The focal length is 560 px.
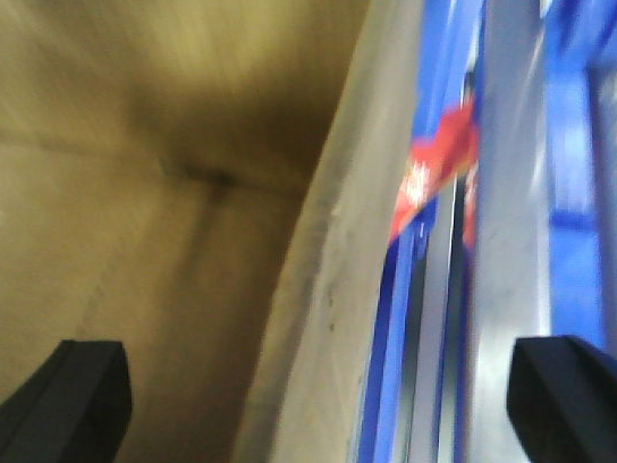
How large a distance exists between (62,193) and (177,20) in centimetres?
13.8

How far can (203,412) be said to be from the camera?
0.27 metres

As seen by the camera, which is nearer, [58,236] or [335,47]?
[335,47]

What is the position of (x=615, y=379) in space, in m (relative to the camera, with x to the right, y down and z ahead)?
(0.049, 0.024, 0.090)

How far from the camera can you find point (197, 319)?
299 mm

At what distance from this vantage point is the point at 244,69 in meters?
0.28

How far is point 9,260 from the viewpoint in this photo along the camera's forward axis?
32.2 cm

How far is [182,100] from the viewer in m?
0.31

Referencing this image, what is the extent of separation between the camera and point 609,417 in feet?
0.28

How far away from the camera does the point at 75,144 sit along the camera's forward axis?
0.36m

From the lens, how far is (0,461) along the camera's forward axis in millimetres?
77

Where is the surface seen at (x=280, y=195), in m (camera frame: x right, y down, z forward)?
(-0.017, -0.022, 0.341)

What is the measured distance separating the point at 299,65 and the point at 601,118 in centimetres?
22.6

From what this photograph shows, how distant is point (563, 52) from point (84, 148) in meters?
0.33

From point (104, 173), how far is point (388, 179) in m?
0.25

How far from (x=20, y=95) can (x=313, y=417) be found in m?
0.32

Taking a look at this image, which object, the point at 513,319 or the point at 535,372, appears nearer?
the point at 535,372

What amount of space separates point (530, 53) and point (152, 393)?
318 mm

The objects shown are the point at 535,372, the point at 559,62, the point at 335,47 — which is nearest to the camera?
the point at 535,372

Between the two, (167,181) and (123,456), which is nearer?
(123,456)

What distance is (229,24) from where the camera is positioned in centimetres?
26.7

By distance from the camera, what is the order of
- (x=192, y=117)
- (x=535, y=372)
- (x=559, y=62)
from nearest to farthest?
1. (x=535, y=372)
2. (x=192, y=117)
3. (x=559, y=62)

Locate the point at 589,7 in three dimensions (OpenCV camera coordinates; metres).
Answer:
(0.188, -0.150, 0.376)
